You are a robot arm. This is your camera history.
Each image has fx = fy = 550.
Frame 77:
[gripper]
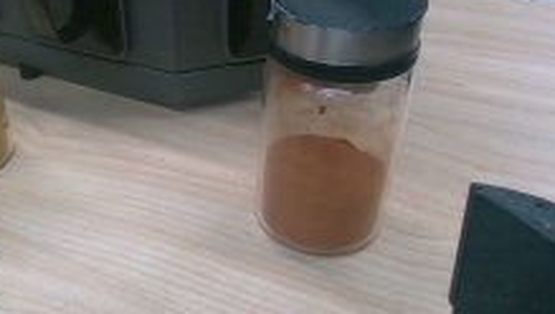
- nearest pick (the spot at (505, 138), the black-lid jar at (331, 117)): the black-lid jar at (331, 117)
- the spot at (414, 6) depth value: 22.9 cm
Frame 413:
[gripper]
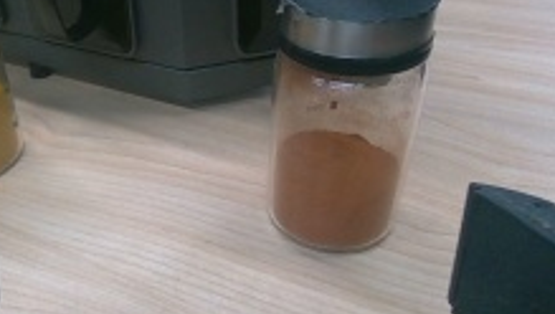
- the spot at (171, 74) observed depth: 35.4 cm
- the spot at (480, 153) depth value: 34.5 cm
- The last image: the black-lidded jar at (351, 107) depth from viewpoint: 22.9 cm
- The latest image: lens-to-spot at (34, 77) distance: 40.1 cm
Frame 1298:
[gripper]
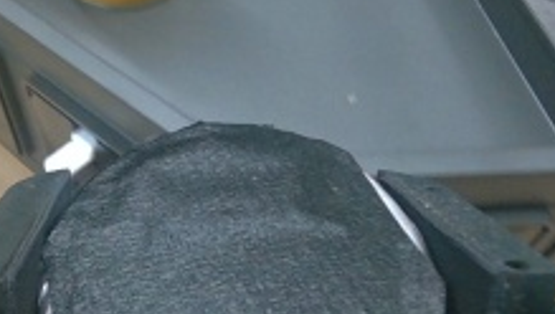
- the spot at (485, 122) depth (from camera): 26.5 cm
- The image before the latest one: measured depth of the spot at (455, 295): 10.8 cm
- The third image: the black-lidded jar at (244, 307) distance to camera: 7.3 cm
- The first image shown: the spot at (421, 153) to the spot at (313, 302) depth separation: 10.3 cm
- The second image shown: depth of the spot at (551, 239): 8.7 cm
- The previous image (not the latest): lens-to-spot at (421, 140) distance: 35.3 cm
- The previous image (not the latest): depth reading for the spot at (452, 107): 38.5 cm
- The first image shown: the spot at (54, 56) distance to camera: 38.0 cm
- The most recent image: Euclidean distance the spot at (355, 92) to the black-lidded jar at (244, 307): 19.9 cm
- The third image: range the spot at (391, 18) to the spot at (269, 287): 24.6 cm
